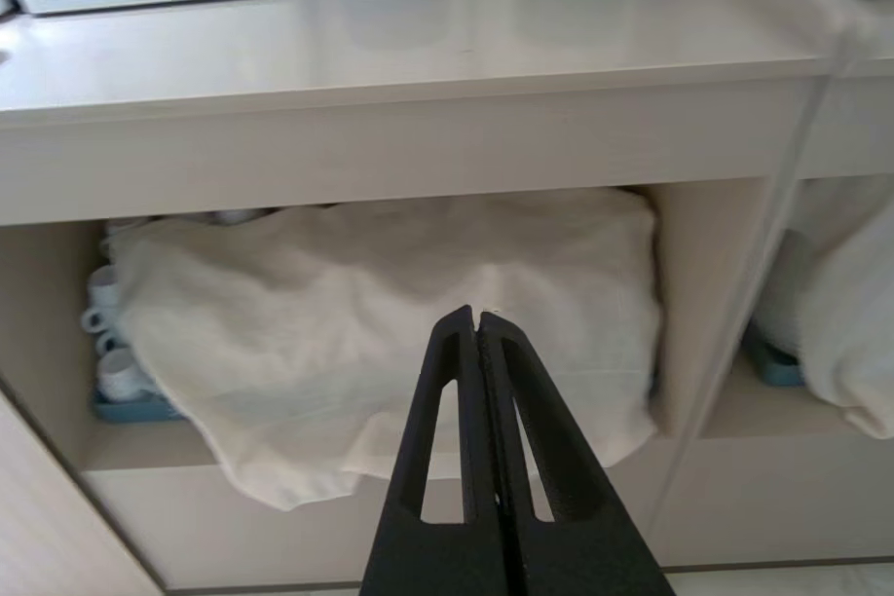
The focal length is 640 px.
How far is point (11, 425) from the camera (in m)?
0.75
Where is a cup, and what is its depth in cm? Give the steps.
Position in the image: (129, 386)
Edges: (104, 356), (137, 400)
Size in pixels = sqrt((137 - 104)^2 + (400 - 356)^2) = 55 px
Actual size: about 7.5 cm
Depth = focal length * actual size / size in pixels = 640 * 7.5 / 55 = 87.3 cm
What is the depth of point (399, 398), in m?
0.85
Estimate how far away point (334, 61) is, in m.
0.53
